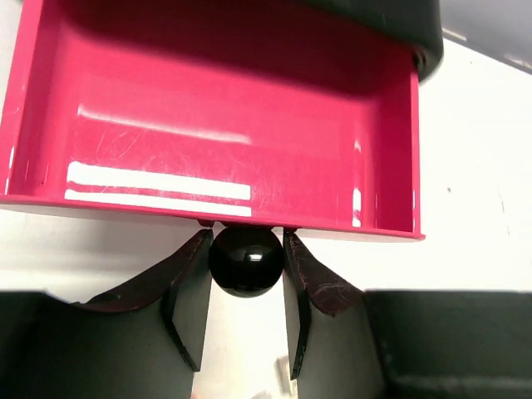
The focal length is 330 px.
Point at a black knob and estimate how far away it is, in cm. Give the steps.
Position in the image: (244, 253)
Endpoints: (246, 227), (246, 297)
Apparent size = 297 - 227 = 70 px
Actual size ≈ 2.9 cm
Depth = focal length · actual size / apparent size = 330 · 2.9 / 70 = 13.7 cm
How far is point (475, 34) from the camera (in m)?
0.482
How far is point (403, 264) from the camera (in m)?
0.368
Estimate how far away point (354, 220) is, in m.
0.187
